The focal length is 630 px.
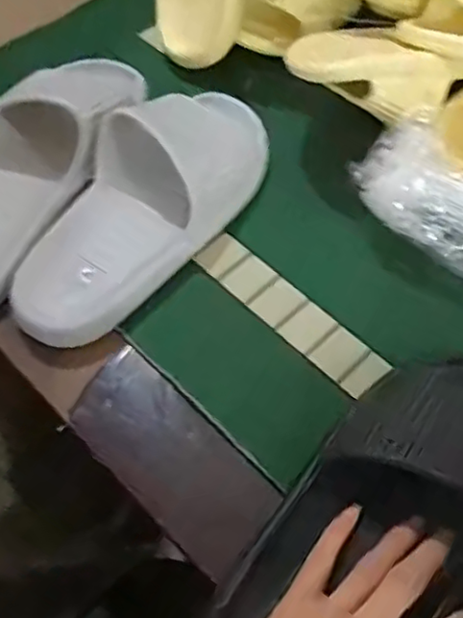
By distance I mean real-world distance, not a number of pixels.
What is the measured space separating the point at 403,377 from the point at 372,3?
393 mm

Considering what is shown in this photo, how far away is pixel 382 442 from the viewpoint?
1.342 feet

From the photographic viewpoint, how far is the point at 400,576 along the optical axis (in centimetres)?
34.7

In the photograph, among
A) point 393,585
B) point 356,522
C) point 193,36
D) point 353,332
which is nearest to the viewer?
point 393,585

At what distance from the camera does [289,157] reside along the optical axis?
563 millimetres

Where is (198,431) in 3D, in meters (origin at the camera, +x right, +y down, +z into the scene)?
(-0.023, 0.085, 0.433)

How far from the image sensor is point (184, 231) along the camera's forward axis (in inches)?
19.28

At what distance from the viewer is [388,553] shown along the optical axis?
1.184 ft

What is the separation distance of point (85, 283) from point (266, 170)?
0.19 metres

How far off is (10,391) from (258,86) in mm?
365

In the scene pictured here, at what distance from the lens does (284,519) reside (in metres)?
0.38

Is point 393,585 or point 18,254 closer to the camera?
point 393,585

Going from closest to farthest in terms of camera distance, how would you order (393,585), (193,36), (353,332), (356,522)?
(393,585) < (356,522) < (353,332) < (193,36)

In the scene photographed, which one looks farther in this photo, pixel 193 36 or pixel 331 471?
pixel 193 36

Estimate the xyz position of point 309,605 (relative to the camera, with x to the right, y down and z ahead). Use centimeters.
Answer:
(4.3, 16.5, 34.5)

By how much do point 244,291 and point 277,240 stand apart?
0.187 feet

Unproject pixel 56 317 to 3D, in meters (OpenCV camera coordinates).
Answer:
(-0.127, 0.007, 0.452)

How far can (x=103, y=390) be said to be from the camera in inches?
17.77

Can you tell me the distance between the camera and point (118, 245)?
0.49 metres

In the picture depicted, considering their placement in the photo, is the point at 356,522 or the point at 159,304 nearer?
the point at 356,522

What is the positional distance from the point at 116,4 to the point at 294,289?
39.3cm

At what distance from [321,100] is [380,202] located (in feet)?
0.47

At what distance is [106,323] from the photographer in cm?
47.0
